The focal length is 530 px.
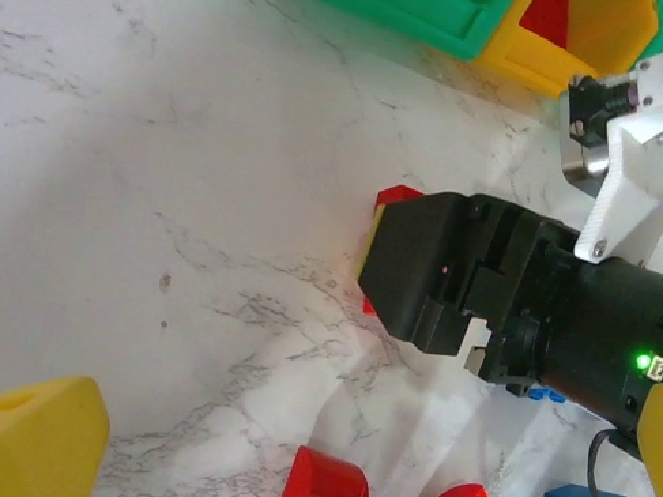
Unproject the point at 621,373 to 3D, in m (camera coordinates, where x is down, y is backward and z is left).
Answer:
(0.040, -0.164, -0.093)

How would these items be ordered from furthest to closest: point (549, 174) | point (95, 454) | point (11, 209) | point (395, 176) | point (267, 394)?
point (549, 174)
point (395, 176)
point (267, 394)
point (11, 209)
point (95, 454)

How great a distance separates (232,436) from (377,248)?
9.8 centimetres

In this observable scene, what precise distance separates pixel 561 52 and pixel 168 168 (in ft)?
0.796

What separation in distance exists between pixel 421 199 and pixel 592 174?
6.5 cm

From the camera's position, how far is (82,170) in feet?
0.666

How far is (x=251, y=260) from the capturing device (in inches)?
9.30

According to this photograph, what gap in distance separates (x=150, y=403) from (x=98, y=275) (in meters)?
0.052

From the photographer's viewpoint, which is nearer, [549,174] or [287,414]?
[287,414]

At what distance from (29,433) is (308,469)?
6.20 inches

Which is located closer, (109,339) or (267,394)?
(109,339)

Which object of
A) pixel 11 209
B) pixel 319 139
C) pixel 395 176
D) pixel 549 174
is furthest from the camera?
pixel 549 174

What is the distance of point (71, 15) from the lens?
20.7cm

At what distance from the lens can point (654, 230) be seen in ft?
0.668

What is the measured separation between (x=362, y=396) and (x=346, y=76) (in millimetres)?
164

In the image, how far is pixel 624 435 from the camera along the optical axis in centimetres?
17.8

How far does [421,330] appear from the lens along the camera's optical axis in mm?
201

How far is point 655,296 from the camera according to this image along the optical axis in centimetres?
16.7

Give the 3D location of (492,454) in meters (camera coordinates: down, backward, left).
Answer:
(0.119, -0.304, -0.094)

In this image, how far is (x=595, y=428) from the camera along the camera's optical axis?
365 millimetres

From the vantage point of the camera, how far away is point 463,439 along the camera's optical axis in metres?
0.294

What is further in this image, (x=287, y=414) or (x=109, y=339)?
(x=287, y=414)

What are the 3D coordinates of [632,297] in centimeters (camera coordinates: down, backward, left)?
(1.6, -17.0, -10.0)
